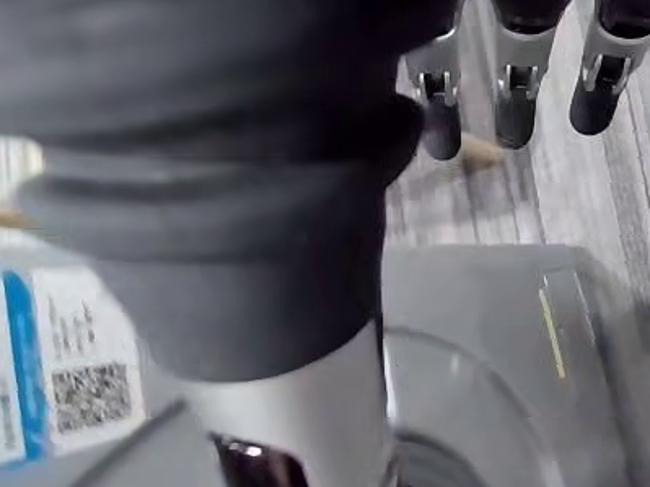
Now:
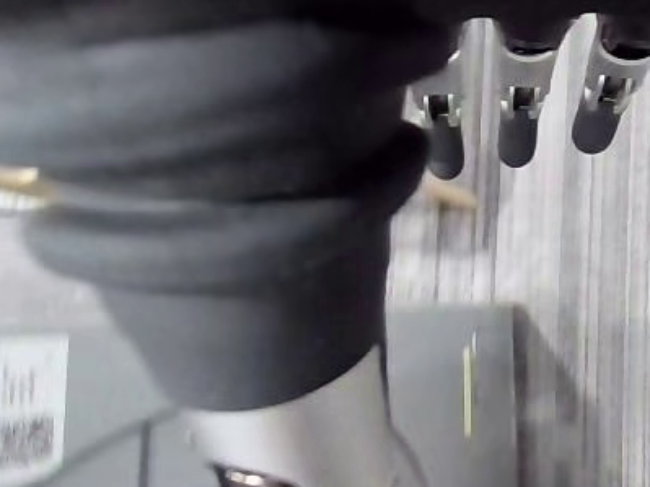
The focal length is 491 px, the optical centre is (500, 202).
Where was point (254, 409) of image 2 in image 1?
on the gripper
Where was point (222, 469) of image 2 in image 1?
on the gripper
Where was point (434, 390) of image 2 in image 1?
[524, 329]
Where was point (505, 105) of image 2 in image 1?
moved
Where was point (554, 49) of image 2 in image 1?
moved
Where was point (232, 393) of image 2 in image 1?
on the gripper
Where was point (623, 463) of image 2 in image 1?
out of view
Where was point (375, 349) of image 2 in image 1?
on the gripper
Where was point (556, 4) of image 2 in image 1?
on the gripper
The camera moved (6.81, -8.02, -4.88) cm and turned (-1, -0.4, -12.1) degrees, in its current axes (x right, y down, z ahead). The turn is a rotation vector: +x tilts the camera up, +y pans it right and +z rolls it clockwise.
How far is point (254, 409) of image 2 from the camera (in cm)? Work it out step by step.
In image 1: it moves with the camera, so can't triangulate
Depth ≈ 6.5 cm
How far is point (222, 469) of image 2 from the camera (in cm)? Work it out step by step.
In image 1: it moves with the camera, so can't triangulate
Depth ≈ 6.7 cm
